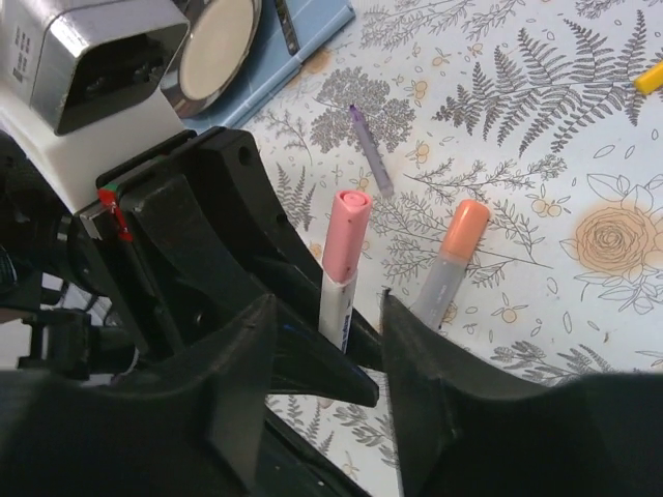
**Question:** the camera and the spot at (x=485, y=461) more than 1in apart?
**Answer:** yes

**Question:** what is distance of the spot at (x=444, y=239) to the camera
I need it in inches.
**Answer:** around 11.5in

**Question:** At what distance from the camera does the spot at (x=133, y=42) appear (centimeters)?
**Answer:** around 11.2cm

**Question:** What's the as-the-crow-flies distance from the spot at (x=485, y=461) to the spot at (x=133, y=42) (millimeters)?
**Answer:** around 129mm

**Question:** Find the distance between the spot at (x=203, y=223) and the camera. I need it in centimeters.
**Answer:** around 14.5cm

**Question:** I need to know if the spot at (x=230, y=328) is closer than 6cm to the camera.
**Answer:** no

